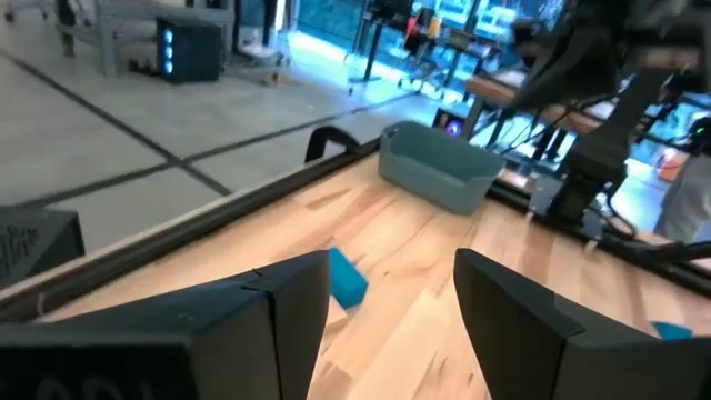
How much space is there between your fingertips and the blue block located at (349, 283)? 10.0 in
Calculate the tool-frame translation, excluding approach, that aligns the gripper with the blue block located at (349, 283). 0.8 in to the left, 5.5 in down
